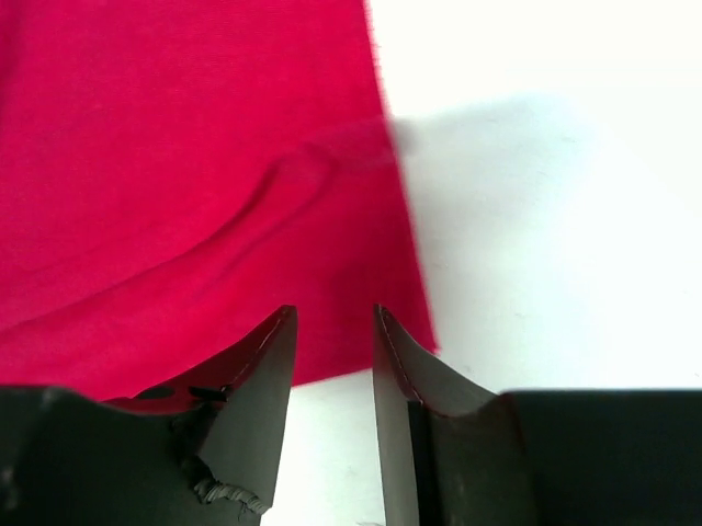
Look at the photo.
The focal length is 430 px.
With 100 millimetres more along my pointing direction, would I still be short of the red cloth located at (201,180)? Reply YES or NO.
NO
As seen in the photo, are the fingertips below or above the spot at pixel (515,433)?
In the photo, the fingertips are above the spot at pixel (515,433).
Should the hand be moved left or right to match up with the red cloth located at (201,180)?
Left, as far as I can tell.
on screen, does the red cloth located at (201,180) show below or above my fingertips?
The red cloth located at (201,180) appears above the fingertips in the frame.
